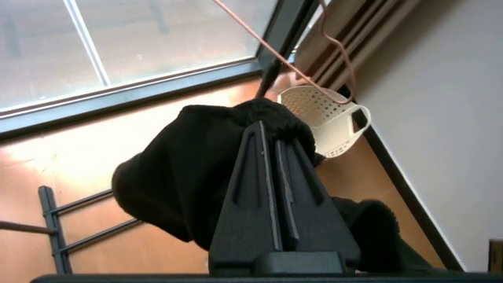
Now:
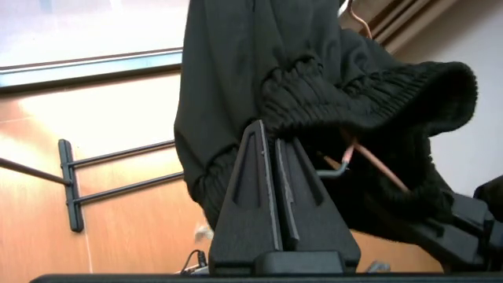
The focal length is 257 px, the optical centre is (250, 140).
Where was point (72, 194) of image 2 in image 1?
[58, 243]
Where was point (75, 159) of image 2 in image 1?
[58, 206]
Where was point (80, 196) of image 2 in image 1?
[67, 245]
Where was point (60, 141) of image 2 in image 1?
[40, 188]
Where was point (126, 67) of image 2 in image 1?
[104, 104]
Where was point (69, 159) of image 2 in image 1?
[52, 206]
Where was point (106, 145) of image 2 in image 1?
[90, 186]
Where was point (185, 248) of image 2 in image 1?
out of view
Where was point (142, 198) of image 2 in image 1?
[134, 236]
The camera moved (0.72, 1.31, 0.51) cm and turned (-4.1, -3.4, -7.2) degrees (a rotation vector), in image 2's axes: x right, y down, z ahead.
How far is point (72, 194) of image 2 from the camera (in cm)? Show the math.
Same point in image 1: (58, 243)
Lens distortion: small
With the camera's turn undone = (58, 243) rotated by (4.1, 3.4, 7.2) degrees = (75, 196)
Parallax in x = 75 - 72 = 3 px, too small to triangulate
Depth: about 114.2 cm
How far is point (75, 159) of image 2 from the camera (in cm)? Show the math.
Same point in image 1: (58, 206)
Lens distortion: small
With the camera's turn undone = (58, 206) rotated by (4.1, 3.4, 7.2) degrees = (78, 162)
Parallax in x = 78 - 75 = 3 px, too small to triangulate
Depth: about 120.1 cm
